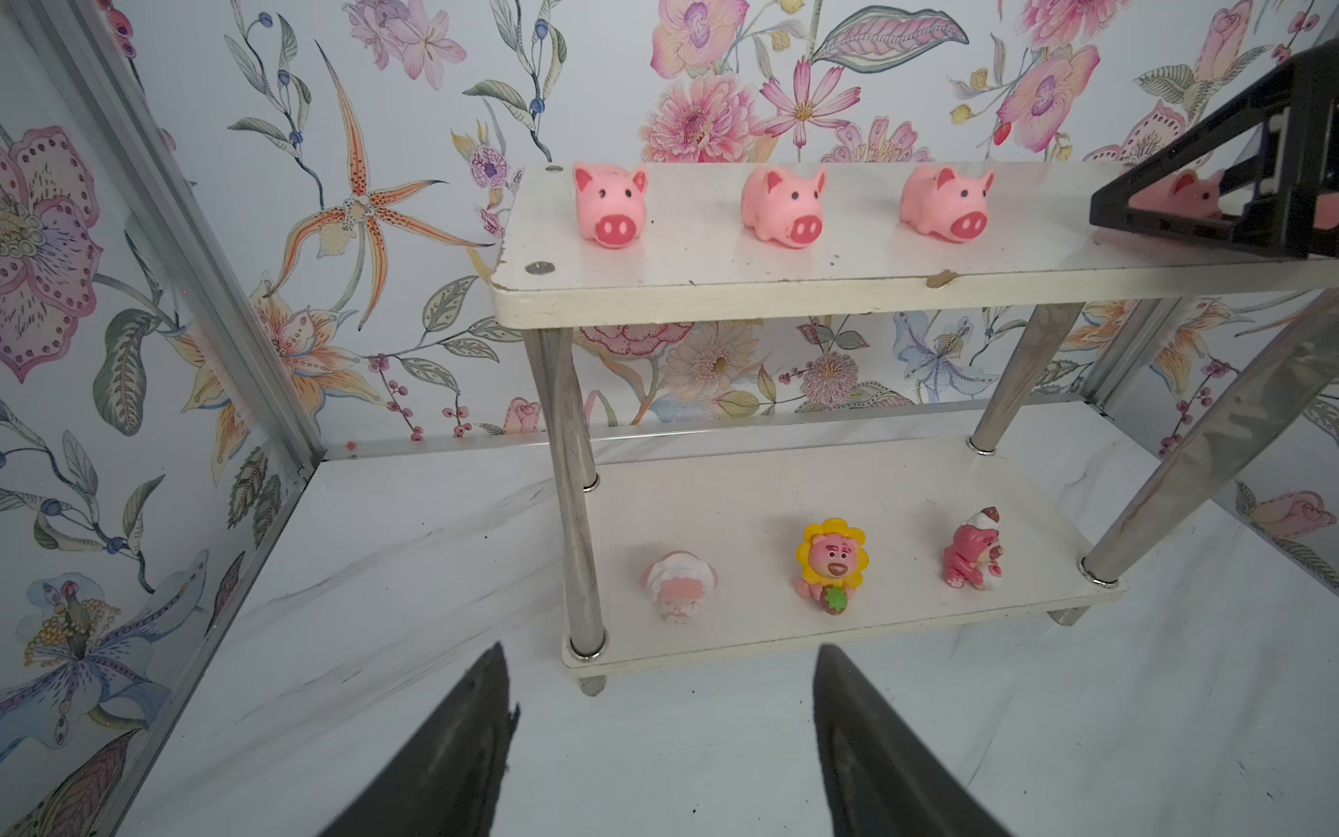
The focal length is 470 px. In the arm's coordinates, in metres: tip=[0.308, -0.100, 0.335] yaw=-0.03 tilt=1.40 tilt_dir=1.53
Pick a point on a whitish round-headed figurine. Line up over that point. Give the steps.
Whitish round-headed figurine: pixel (681, 577)
Going straight down, the gripper lands: below the picture
Gap right in the picture ≈ 0.022 m
Gap up in the picture ≈ 0.162 m
Picture right, in the arm's axes = (cos(yaw), sin(yaw)) = (cos(-0.03), sin(-0.03)) = (1.000, -0.030)
Picture up, in the arm's axes = (-sin(yaw), cos(yaw)) = (0.030, 1.000)
Move = gap right × picture right + gap up × picture up = 0.022 × (1.000, -0.030) + 0.162 × (0.030, 1.000) = (0.027, 0.161) m
Goal = tip + move = (0.308, -0.100) + (0.027, 0.161) = (0.335, 0.061) m
Length of the move = √(0.027² + 0.161²) = 0.163 m
Lined up to begin with (within 0.02 m)? 0.163 ≥ 0.02, so no
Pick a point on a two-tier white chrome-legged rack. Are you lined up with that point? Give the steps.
Two-tier white chrome-legged rack: pixel (732, 507)
Going straight down, the gripper lands: below the picture
Gap right in the picture ≈ 0.081 m
Gap up in the picture ≈ 0.274 m
Picture right, in the arm's axes = (cos(yaw), sin(yaw)) = (cos(-0.03), sin(-0.03)) = (1.000, -0.030)
Picture up, in the arm's axes = (-sin(yaw), cos(yaw)) = (0.030, 1.000)
Move = gap right × picture right + gap up × picture up = 0.081 × (1.000, -0.030) + 0.274 × (0.030, 1.000) = (0.089, 0.272) m
Goal = tip + move = (0.308, -0.100) + (0.089, 0.272) = (0.397, 0.172) m
Length of the move = √(0.089² + 0.272²) = 0.286 m
Lined up (within 0.02 m)? 0.286 ≥ 0.02, so no
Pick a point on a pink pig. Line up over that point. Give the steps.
Pink pig: pixel (611, 193)
Going straight down, the gripper lands: below the picture
Gap right in the picture ≈ -0.024 m
Gap up in the picture ≈ 0.164 m
Picture right, in the arm's axes = (cos(yaw), sin(yaw)) = (cos(-0.03), sin(-0.03)) = (1.000, -0.030)
Picture up, in the arm's axes = (-sin(yaw), cos(yaw)) = (0.030, 1.000)
Move = gap right × picture right + gap up × picture up = -0.024 × (1.000, -0.030) + 0.164 × (0.030, 1.000) = (-0.019, 0.165) m
Goal = tip + move = (0.308, -0.100) + (-0.019, 0.165) = (0.289, 0.065) m
Length of the move = √((-0.019)² + 0.165²) = 0.166 m
Lined up to begin with (within 0.02 m)? 0.166 ≥ 0.02, so no
